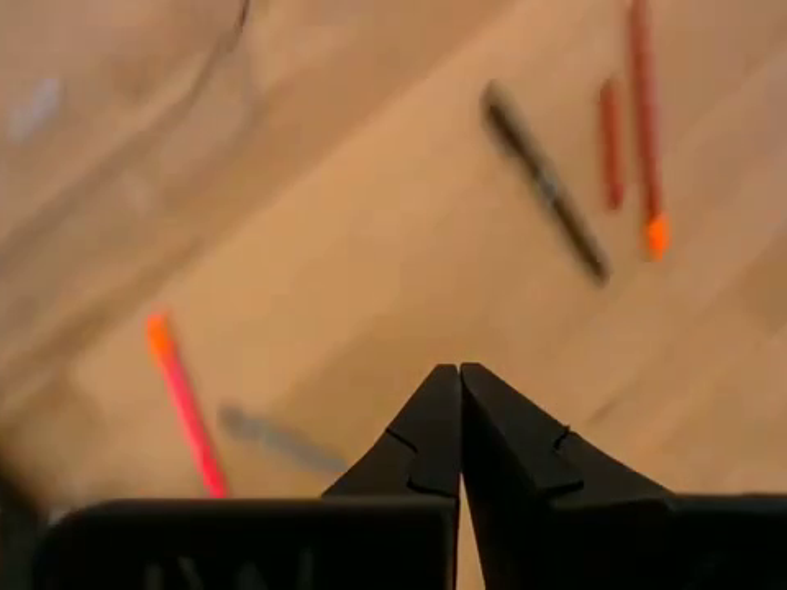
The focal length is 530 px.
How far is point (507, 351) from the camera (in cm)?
33.9
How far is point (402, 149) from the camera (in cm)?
33.7
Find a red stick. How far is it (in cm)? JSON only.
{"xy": [609, 92], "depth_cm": 35.3}
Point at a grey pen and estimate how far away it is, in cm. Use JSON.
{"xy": [500, 112], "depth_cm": 34.5}
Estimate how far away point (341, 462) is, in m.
0.323
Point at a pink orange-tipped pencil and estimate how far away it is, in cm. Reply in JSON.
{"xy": [161, 338], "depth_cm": 31.4}
